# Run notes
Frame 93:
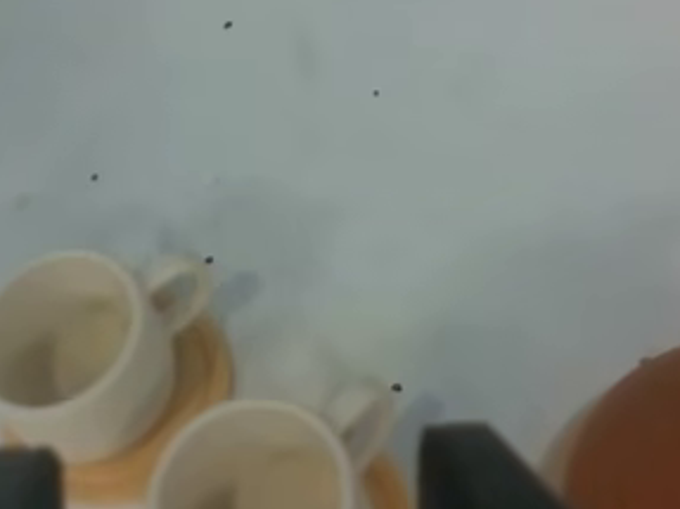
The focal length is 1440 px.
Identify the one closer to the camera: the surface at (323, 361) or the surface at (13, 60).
The surface at (323, 361)
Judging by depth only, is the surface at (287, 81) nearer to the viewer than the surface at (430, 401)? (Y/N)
N
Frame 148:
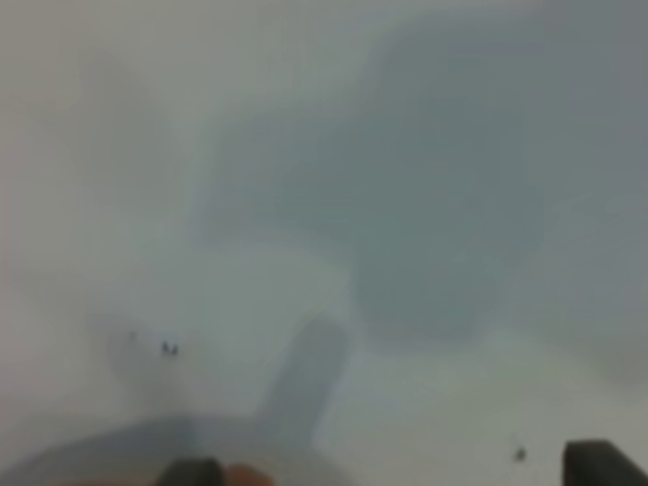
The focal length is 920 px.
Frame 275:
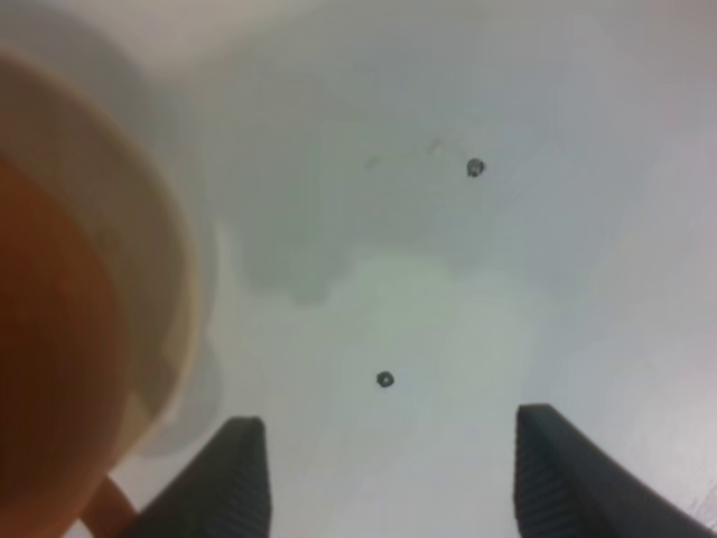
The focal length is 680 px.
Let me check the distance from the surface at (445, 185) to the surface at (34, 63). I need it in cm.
9.2 cm
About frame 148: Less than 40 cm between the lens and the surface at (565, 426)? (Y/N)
Y
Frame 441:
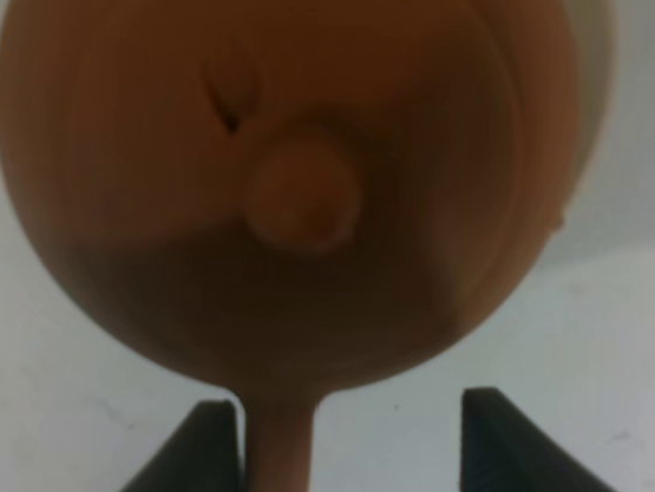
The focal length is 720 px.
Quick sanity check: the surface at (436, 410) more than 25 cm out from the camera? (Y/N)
N
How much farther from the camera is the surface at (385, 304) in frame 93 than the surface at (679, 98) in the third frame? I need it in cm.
26.3 cm
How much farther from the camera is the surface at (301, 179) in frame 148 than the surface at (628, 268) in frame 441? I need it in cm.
2.5 cm
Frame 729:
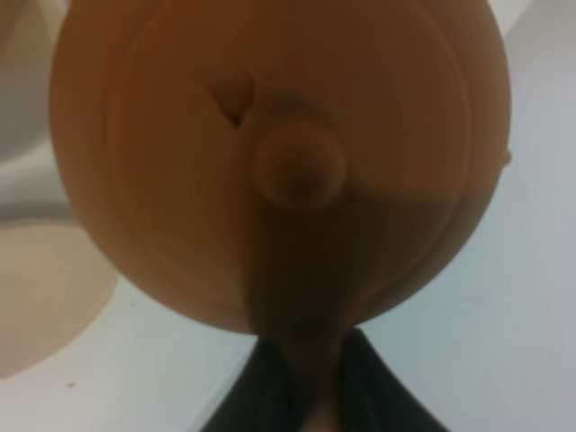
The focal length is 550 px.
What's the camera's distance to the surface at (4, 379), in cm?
28.8 cm
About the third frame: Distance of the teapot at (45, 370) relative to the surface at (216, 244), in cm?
4.7 cm
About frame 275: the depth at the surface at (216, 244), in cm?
15.6 cm
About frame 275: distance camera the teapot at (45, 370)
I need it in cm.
15.4 cm
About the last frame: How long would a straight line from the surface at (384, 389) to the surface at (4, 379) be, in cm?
26.3 cm
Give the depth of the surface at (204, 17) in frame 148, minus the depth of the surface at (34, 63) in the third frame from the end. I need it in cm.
5.7 cm
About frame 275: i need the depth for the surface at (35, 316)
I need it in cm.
15.0 cm
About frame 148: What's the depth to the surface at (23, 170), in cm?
19.6 cm
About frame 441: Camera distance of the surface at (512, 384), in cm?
17.9 cm
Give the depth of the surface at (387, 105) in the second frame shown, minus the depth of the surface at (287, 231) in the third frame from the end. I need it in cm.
3.1 cm
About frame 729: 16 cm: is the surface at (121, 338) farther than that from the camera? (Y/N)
Y
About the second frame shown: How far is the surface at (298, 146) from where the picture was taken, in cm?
19.3 cm
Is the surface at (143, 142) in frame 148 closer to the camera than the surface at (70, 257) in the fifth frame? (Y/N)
Y
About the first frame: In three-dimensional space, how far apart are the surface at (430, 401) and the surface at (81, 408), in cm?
10.1 cm
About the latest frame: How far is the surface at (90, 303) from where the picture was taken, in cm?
28.9 cm
